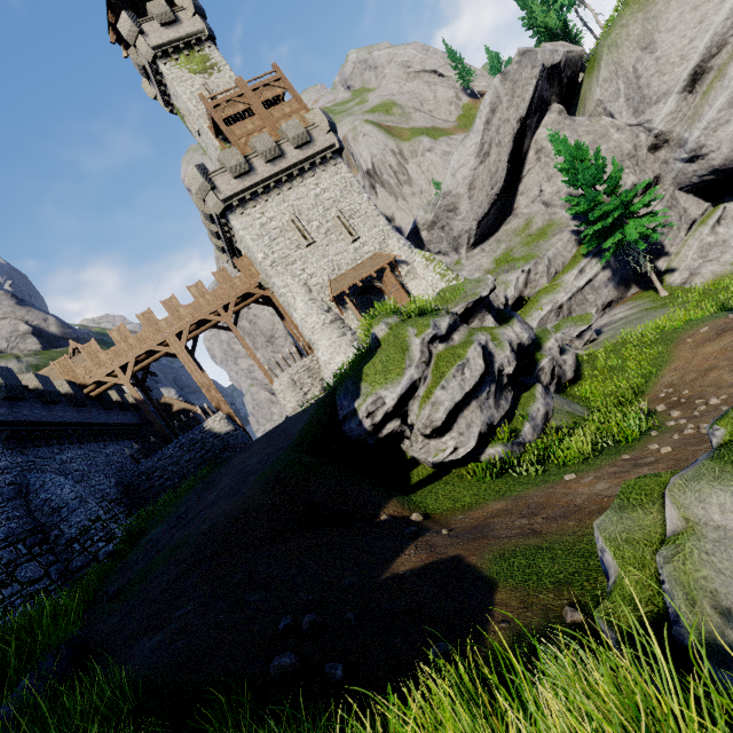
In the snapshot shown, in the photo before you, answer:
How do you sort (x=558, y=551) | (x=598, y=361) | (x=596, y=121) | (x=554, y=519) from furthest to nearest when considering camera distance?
(x=596, y=121), (x=598, y=361), (x=554, y=519), (x=558, y=551)

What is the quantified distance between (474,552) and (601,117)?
36420 mm

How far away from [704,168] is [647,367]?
2076 centimetres

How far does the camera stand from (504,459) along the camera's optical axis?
1162 cm

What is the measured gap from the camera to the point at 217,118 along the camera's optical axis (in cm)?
2656

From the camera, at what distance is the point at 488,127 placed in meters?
30.4

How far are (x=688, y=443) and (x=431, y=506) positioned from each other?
6364 millimetres

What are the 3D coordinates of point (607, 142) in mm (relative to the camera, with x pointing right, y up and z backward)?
(18902, 17555, -28734)

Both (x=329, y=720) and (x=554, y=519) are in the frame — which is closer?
(x=329, y=720)

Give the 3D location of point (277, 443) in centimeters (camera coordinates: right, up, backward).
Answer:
(-377, -328, -1557)

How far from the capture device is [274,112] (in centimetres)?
2784

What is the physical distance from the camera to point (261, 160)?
85.7ft

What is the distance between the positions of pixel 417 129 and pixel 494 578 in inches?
2443

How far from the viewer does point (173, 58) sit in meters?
29.8

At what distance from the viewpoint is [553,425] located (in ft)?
42.4

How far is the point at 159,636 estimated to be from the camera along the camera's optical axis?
6020 mm

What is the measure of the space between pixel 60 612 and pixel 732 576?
9.50m

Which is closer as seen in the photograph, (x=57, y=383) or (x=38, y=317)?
(x=57, y=383)

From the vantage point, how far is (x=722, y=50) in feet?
81.1

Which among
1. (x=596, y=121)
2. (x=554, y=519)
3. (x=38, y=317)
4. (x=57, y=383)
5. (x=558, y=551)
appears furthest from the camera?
(x=38, y=317)

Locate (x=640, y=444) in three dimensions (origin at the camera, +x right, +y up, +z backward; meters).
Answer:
(7.32, -2.09, -9.78)

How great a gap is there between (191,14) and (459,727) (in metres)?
44.4

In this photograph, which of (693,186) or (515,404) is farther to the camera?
(693,186)
